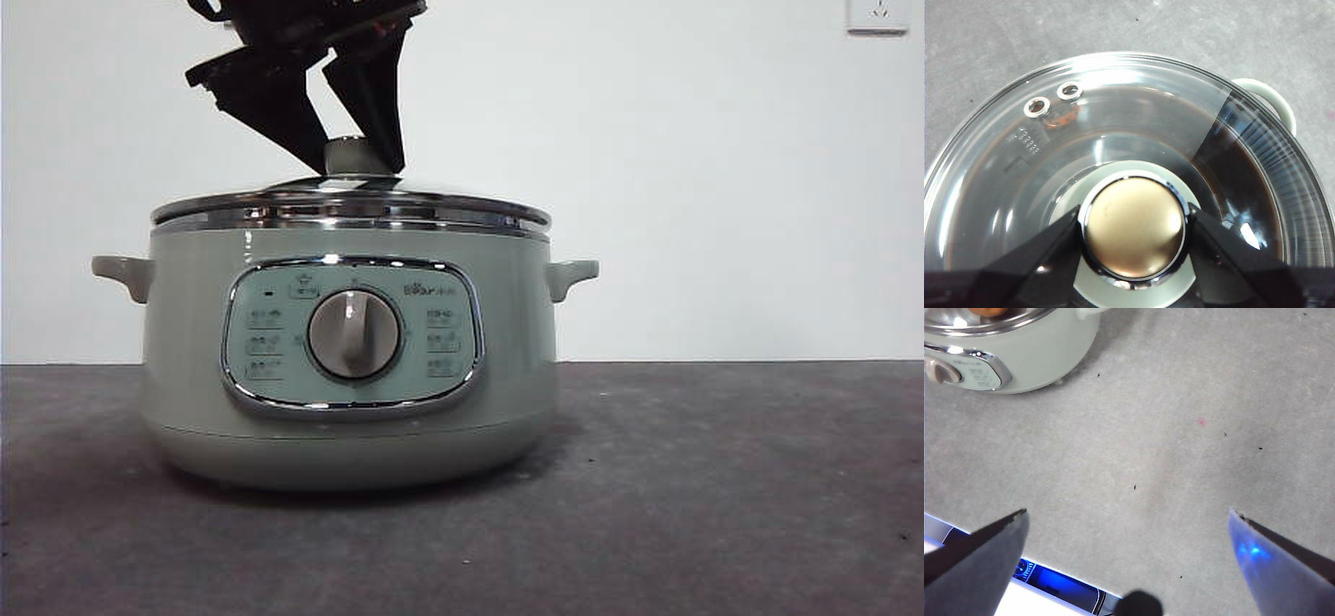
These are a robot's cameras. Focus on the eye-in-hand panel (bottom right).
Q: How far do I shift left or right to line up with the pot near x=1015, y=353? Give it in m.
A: Should be 0.120 m left.
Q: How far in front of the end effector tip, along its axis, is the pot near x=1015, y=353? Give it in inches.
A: I'd say 7.8 in.
